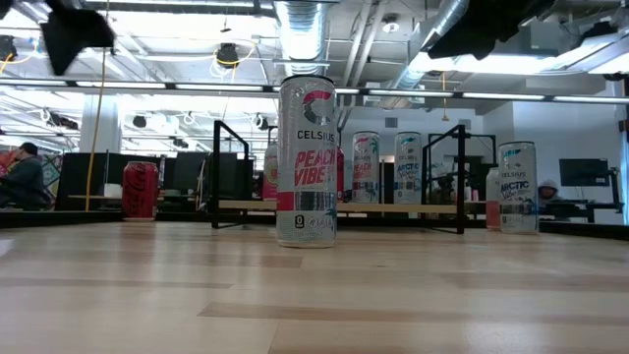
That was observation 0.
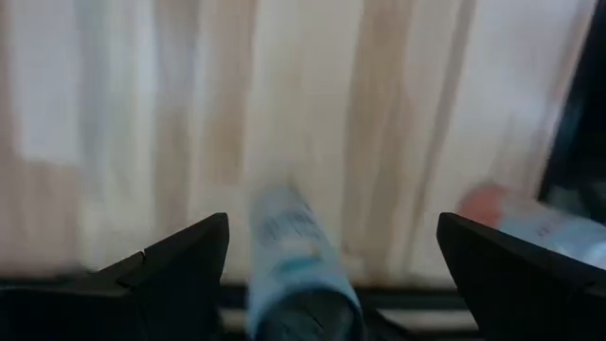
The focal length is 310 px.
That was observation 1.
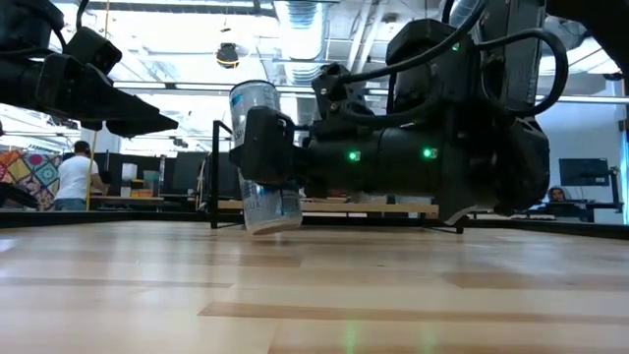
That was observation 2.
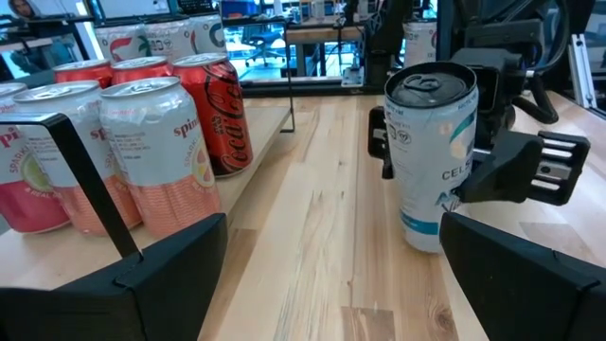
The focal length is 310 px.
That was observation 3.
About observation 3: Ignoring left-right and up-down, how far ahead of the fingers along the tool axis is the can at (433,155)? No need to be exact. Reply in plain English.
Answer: Estimated 11 cm.
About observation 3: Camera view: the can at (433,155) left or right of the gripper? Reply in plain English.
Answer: Right, as far as I can tell.
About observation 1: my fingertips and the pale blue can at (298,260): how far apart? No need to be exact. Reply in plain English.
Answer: Looks like 7 cm.
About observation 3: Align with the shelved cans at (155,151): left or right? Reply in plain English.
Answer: Left!
